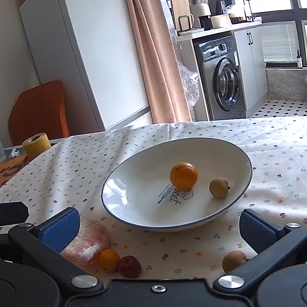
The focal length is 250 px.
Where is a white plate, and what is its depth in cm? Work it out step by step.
Pixel: (235, 160)
Opposite edges: (101, 201), (252, 169)
Size in the image = sqrt((252 - 101)^2 + (201 - 169)^2) = 154 px
True size: about 20.1 cm
Distance from the camera = focal length * true size / size in the image = 250 * 20.1 / 154 = 32.6 cm
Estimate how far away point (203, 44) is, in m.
1.667
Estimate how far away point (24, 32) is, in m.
1.269
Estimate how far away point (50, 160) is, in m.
0.599
